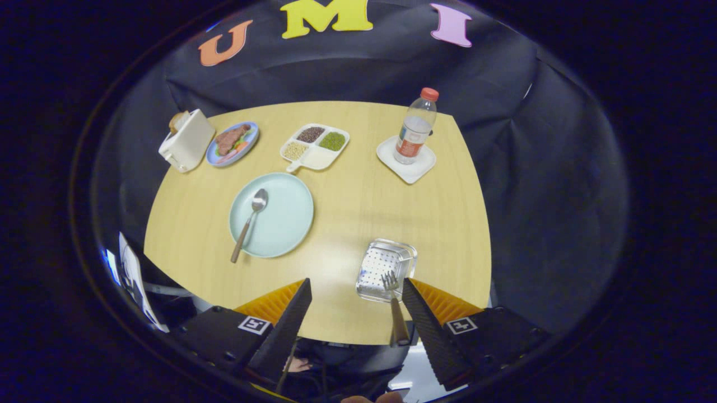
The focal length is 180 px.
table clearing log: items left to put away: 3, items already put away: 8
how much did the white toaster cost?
can't tell from the photo

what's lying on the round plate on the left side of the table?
it's a spoon.

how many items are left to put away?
there are 3 items left to put away.

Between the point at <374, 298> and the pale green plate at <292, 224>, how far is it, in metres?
0.238 m

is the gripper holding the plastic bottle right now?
no, it isn't

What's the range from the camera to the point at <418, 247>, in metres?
0.356 m

